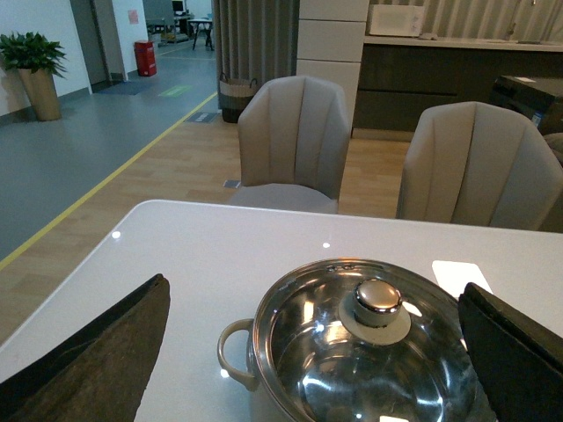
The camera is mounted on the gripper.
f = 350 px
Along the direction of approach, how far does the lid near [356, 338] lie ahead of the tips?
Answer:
about 15.1 centimeters
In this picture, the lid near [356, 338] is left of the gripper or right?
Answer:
right
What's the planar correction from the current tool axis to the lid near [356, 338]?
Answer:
right: 6.3 centimeters and down: 19.5 centimeters
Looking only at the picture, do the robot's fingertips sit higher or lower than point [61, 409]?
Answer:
higher
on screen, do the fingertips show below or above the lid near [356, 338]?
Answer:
above
